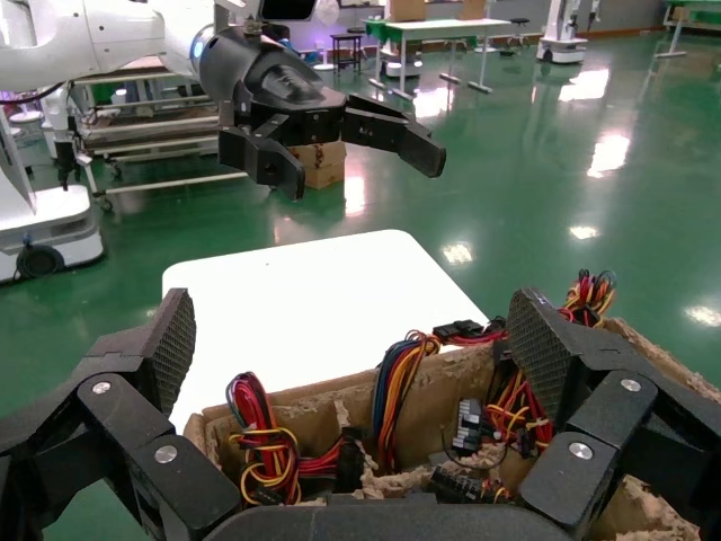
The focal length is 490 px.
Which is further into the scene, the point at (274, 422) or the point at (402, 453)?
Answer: the point at (402, 453)
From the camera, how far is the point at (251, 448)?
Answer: 359 mm
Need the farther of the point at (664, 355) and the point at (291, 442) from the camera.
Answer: the point at (664, 355)
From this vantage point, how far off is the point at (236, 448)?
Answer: 379 mm
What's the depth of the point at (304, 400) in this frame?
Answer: 409 mm
